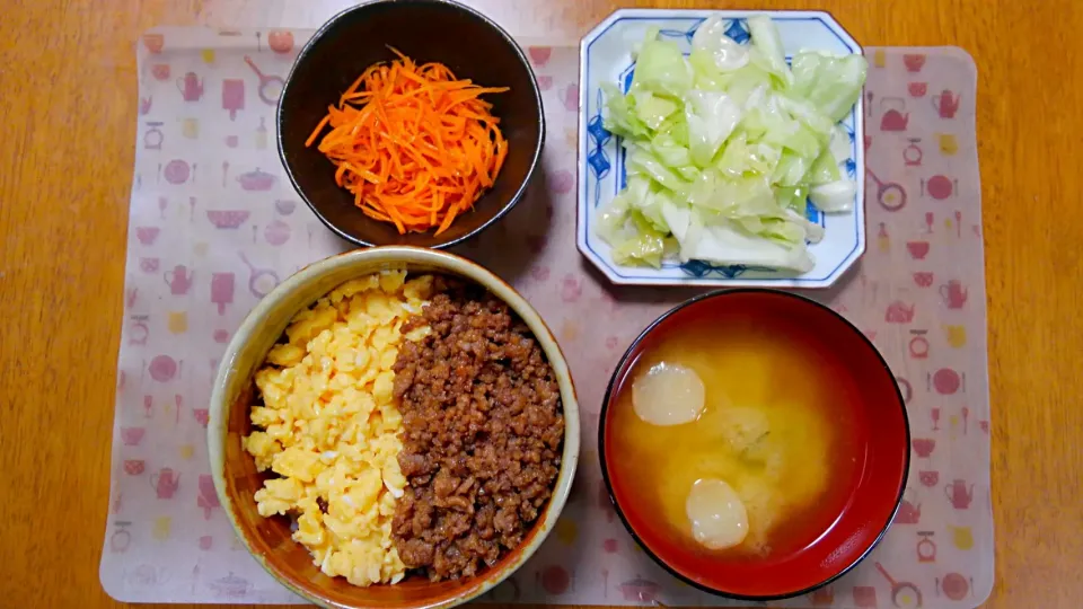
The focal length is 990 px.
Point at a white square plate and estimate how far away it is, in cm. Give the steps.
Pixel: (612, 156)
Edge pixels: (580, 43), (848, 266)
Size in pixels = √((848 - 580)² + (266 - 43)²) = 349 px
Physical size ≈ 14.0 cm
Depth = focal length · physical size / size in pixels = 990 · 14.0 / 349 = 39.7 cm
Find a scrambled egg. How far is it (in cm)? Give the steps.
Pixel: (339, 424)
Edge pixels: (327, 573), (350, 282)
Size in pixels = √((350 - 327)² + (573 - 282)²) = 292 px
Physical size ≈ 10.1 cm
Depth = focal length · physical size / size in pixels = 990 · 10.1 / 292 = 34.2 cm
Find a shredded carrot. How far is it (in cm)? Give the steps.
Pixel: (413, 143)
Edge pixels: (320, 121), (499, 166)
Size in pixels = √((499 - 320)² + (166 - 121)²) = 185 px
Physical size ≈ 7.0 cm
Depth = focal length · physical size / size in pixels = 990 · 7.0 / 185 = 37.5 cm
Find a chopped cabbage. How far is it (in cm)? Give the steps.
Pixel: (730, 149)
Edge pixels: (610, 244), (861, 56)
Size in pixels = √((861 - 610)² + (244 - 56)²) = 314 px
Physical size ≈ 12.2 cm
Depth = focal length · physical size / size in pixels = 990 · 12.2 / 314 = 38.5 cm
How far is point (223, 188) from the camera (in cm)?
40.8
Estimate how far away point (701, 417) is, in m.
0.364
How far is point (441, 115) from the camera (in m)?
0.378
